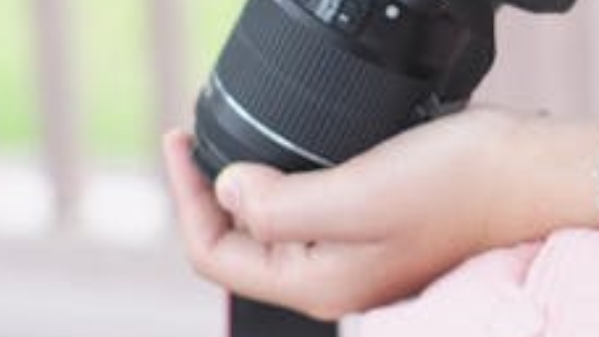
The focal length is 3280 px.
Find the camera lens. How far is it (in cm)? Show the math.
Pixel: (311, 72)
Opposite edges: (195, 135), (434, 17)
Apparent span = sqrt((434 - 195)^2 + (135 - 17)^2) = 267 px
True span ≈ 8.3 cm
Depth = focal length * true span / apparent span = 3280 * 8.3 / 267 = 102.0 cm
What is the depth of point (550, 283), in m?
0.968
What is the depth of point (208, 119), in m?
1.041
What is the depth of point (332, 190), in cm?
101.4
